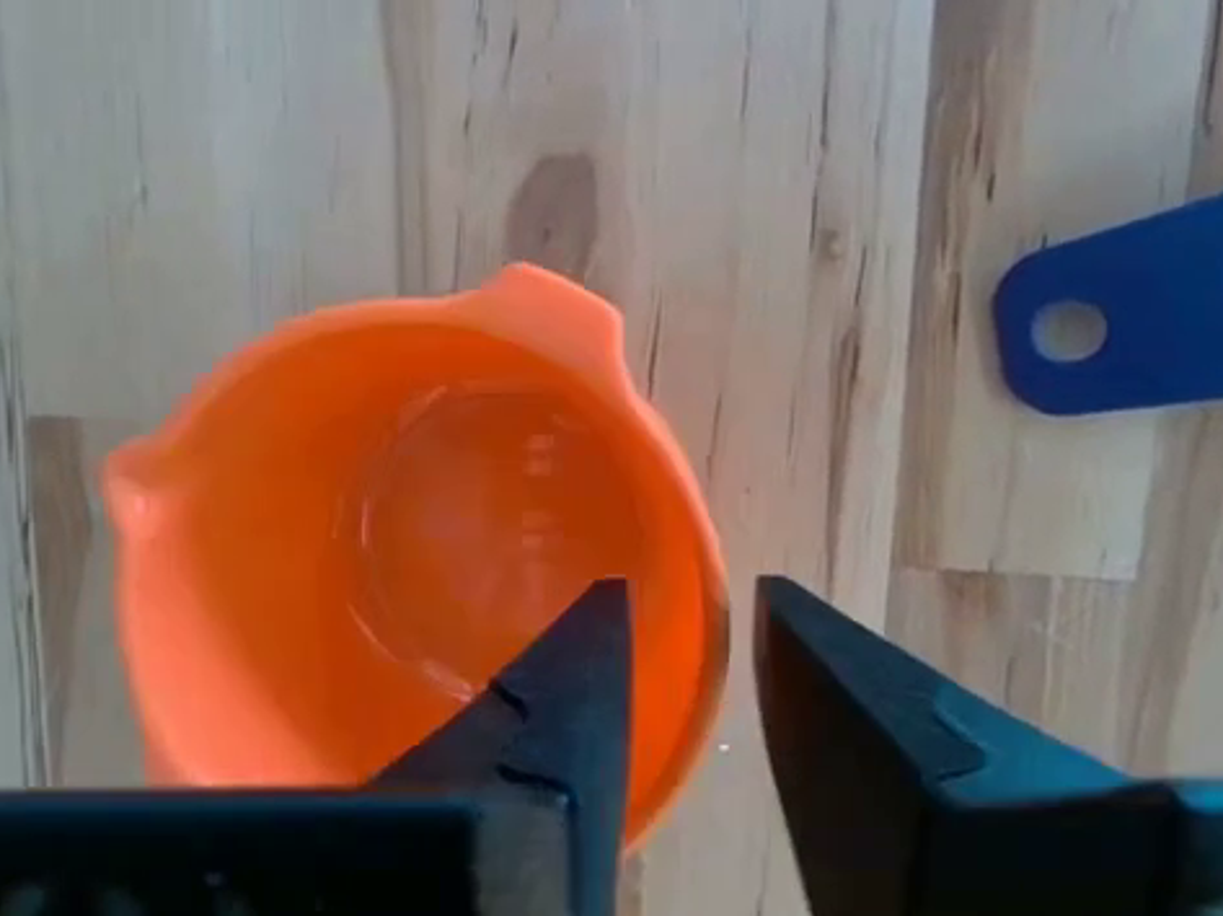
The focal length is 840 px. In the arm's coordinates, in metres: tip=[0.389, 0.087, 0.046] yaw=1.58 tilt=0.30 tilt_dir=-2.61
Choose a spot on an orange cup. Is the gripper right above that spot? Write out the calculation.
Orange cup: at (412, 469)
Where the gripper would land: (702, 611)
Error right in the image ~ -0.054 m
Error up in the image ~ 0.014 m
Image right, in the arm's axes = (cos(yaw), sin(yaw)) = (cos(1.58), sin(1.58)) = (-0.009, 1.000)
Image up, in the arm's axes = (-sin(yaw), cos(yaw)) = (-1.000, -0.009)
Move = error right * image right + error up * image up = -0.054 * (-0.009, 1.000) + 0.014 * (-1.000, -0.009) = (-0.014, -0.054) m
New position = tip + move = (0.389, 0.087) + (-0.014, -0.054) = (0.375, 0.033) m
Length of the move = sqrt((-0.014)**2 + (-0.054)**2) = 0.056 m
Lined up (within 0.02 m)? 0.056 >= 0.02, so no
